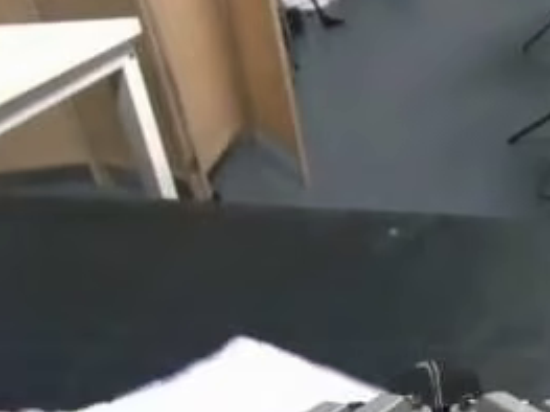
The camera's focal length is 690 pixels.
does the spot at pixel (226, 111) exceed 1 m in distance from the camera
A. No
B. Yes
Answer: B. Yes
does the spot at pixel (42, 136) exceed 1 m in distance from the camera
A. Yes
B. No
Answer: A. Yes
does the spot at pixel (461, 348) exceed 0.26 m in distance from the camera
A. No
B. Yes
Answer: B. Yes
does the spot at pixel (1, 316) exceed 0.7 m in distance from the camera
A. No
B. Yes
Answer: A. No
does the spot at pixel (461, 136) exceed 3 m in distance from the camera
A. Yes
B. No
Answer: B. No
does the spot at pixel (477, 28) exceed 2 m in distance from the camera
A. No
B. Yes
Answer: B. Yes
